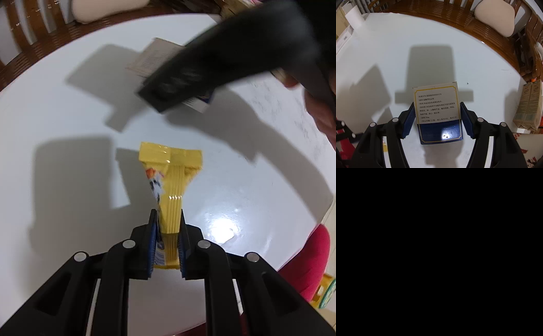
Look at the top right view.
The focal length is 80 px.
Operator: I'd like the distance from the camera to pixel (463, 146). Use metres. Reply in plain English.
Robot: From where the picture was taken, pixel (463, 146) is about 0.122 m away.
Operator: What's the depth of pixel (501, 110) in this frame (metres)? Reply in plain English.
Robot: Along the camera's viewing axis, pixel (501, 110) is 0.143 m out.
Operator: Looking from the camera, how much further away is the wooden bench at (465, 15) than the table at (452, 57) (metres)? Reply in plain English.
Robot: Along the viewing axis, the wooden bench at (465, 15) lies beyond the table at (452, 57) by 0.394 m.
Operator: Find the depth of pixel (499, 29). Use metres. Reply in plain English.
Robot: The camera is separated from pixel (499, 29) by 0.494 m.
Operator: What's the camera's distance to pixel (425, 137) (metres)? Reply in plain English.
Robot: The camera sees pixel (425, 137) at a depth of 0.093 m.
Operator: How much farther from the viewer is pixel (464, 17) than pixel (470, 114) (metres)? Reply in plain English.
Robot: Relative to the camera, pixel (464, 17) is deeper than pixel (470, 114) by 0.459 m.
